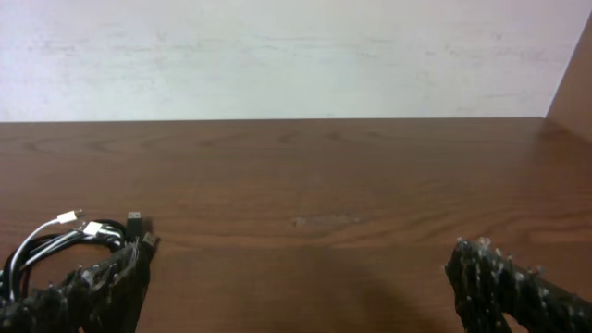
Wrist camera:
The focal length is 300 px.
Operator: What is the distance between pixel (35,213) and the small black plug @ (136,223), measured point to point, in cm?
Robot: The actual distance between pixel (35,213) and the small black plug @ (136,223) is close to 15.7 cm.
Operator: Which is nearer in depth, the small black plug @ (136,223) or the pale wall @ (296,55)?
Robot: Measured from the camera, the closer of the small black plug @ (136,223) and the pale wall @ (296,55) is the small black plug.
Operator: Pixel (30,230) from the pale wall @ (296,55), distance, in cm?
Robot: Straight-line distance, pixel (30,230) to the pale wall @ (296,55): 46.9 cm.
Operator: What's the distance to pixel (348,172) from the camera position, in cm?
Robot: From where the picture was taken, pixel (348,172) is about 45.3 cm away.
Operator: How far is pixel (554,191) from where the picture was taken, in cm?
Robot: The estimated depth of pixel (554,191) from the camera is 41.1 cm.
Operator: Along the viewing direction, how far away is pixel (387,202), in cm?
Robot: The distance between the camera and pixel (387,202) comes out to 39.2 cm.
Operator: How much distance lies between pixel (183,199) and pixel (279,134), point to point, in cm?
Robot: The distance separating pixel (183,199) and pixel (279,134) is roughly 22.8 cm.
